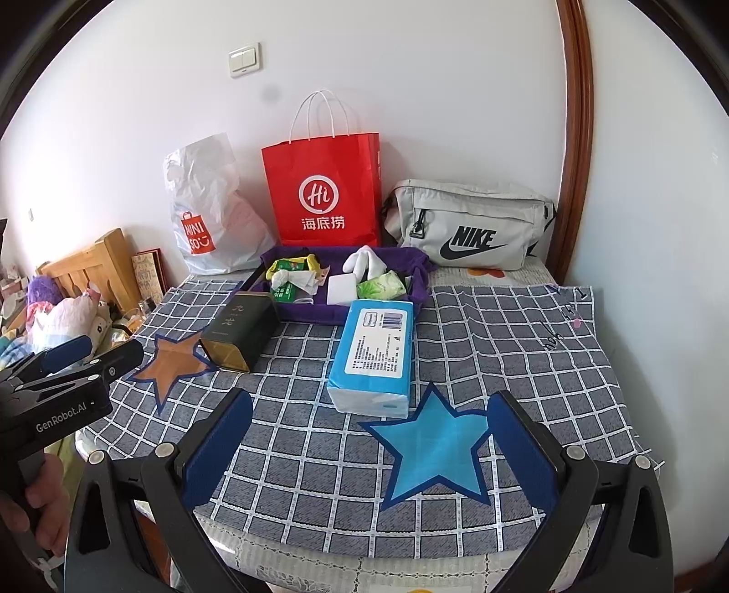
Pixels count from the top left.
Set the gripper width for the white sponge block: how wide is it? Round it. 5 cm
Set the gripper width for the blue tissue pack: how wide is it? Round it. 9 cm
Which is nearer to us in this shot, the blue tissue pack or the white sponge block? the blue tissue pack
Could you estimate how far the blue star at (436, 445) is from the camera? Round it. 28 cm
